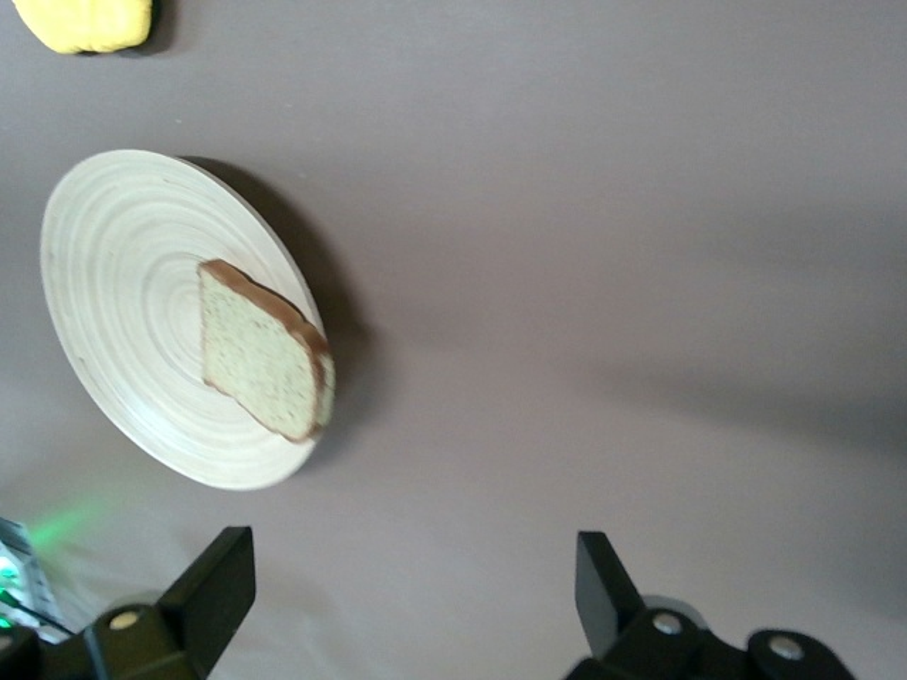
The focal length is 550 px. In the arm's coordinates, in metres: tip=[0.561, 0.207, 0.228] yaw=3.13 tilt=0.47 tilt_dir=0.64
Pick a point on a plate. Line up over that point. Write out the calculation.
Plate: pixel (133, 218)
Going straight down, the gripper lands at: (567, 305)
Offset right in the picture: about -0.355 m
Offset up in the picture: about 0.044 m
Picture right, in the arm's axes = (cos(yaw), sin(yaw)) = (cos(3.13), sin(3.13)) = (-1.000, 0.012)
Picture up, in the arm's axes = (-sin(yaw), cos(yaw)) = (-0.012, -1.000)
Move = offset right * picture right + offset up * picture up = -0.355 * (-1.000, 0.012) + 0.044 * (-0.012, -1.000) = (0.354, -0.048) m
Goal = tip + move = (0.561, 0.207) + (0.354, -0.048) = (0.915, 0.159) m
Distance to move = sqrt(0.354^2 + (-0.048)^2) = 0.357 m
Lined up to begin with (within 0.02 m)? 0.357 >= 0.02, so no
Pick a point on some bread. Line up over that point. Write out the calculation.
Bread: pixel (265, 357)
Going straight down, the gripper lands at: (567, 305)
Offset right in the picture: about -0.215 m
Offset up in the picture: about -0.050 m
Picture right, in the arm's axes = (cos(yaw), sin(yaw)) = (cos(3.13), sin(3.13)) = (-1.000, 0.012)
Picture up, in the arm's axes = (-sin(yaw), cos(yaw)) = (-0.012, -1.000)
Move = offset right * picture right + offset up * picture up = -0.215 * (-1.000, 0.012) + (-0.050) * (-0.012, -1.000) = (0.216, 0.047) m
Goal = tip + move = (0.561, 0.207) + (0.216, 0.047) = (0.777, 0.254) m
Distance to move = sqrt(0.216^2 + 0.047^2) = 0.221 m
Lined up to begin with (within 0.02 m)? 0.221 >= 0.02, so no
